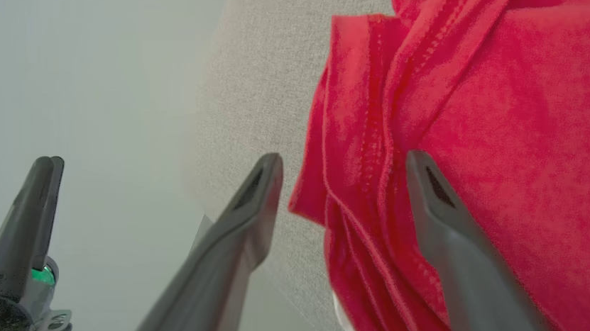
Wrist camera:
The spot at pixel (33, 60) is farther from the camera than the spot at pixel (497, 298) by 699 mm.
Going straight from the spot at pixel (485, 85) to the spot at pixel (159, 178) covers 876 mm.
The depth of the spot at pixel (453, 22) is 105 mm.
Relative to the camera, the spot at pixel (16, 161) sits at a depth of 740 mm.
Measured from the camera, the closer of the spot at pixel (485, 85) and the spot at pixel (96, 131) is the spot at pixel (485, 85).
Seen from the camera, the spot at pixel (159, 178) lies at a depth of 889 mm.
